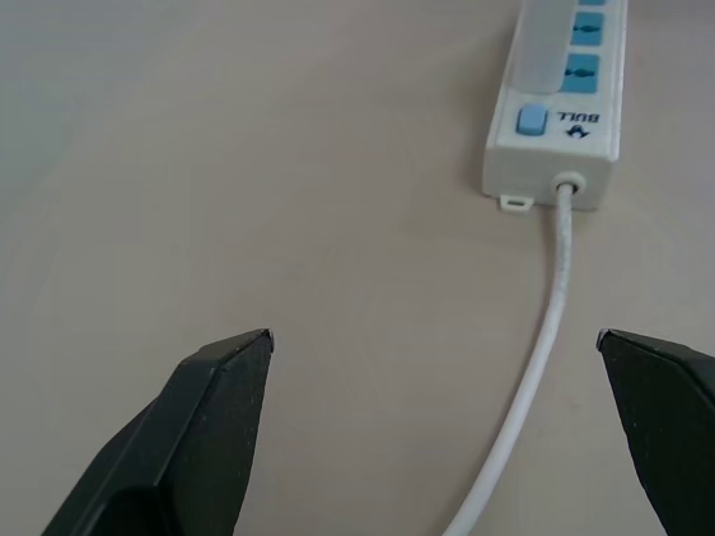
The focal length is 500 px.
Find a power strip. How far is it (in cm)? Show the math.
Location: (555, 133)
Edge pixels: (497, 101), (619, 108)
Size in the image = sqrt((619 - 497)**2 + (108 - 101)**2) = 122 px
True size ~ 5.5 cm
Distance from the camera = focal length * true size / size in the image = 500 * 5.5 / 122 = 22.5 cm
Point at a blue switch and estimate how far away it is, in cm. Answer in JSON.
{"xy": [532, 120], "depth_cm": 22.8}
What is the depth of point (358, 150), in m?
0.271
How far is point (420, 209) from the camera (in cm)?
24.5
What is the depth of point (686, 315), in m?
0.204
